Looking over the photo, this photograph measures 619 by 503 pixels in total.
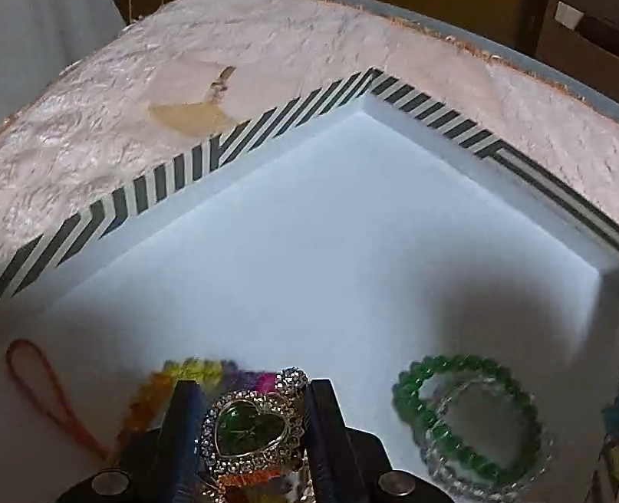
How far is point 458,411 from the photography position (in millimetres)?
183

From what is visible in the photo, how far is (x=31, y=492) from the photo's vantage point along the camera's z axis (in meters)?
0.123

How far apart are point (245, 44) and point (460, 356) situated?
0.313m

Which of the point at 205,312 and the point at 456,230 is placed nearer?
the point at 205,312

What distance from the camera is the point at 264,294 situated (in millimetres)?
203

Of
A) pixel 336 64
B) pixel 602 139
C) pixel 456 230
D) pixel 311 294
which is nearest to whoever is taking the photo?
pixel 311 294

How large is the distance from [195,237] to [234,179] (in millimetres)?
43

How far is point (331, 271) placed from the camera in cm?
22.0

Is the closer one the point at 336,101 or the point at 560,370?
the point at 560,370

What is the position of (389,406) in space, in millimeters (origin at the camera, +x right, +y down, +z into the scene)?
(33, 61, 179)

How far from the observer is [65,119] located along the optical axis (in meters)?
0.262

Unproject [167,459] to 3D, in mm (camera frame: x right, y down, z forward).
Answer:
(-26, 40, 81)

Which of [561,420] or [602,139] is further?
[602,139]

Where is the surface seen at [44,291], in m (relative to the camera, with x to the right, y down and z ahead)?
(-0.105, 0.015, 0.167)

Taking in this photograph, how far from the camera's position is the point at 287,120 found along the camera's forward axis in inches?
9.99

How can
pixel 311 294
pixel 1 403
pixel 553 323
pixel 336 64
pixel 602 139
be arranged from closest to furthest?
pixel 1 403, pixel 311 294, pixel 553 323, pixel 336 64, pixel 602 139

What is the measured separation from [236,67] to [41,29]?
0.504m

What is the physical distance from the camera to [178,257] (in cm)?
20.5

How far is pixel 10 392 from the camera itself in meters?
0.145

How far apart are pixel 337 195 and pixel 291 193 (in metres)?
0.027

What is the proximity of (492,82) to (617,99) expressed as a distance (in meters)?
0.642

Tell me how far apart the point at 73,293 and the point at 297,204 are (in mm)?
121

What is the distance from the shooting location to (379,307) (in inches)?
8.32
